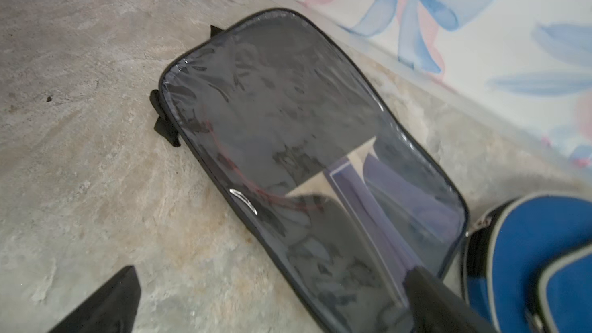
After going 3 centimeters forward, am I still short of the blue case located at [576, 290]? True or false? true
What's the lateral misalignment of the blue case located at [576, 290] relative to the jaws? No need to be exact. 0.22 meters to the right
